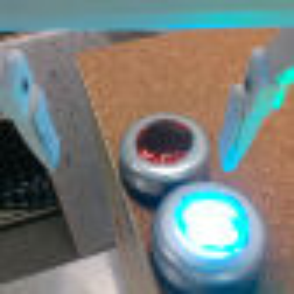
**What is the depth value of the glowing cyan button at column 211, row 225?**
around 21.1 centimetres

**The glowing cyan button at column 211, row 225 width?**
around 4.0 centimetres

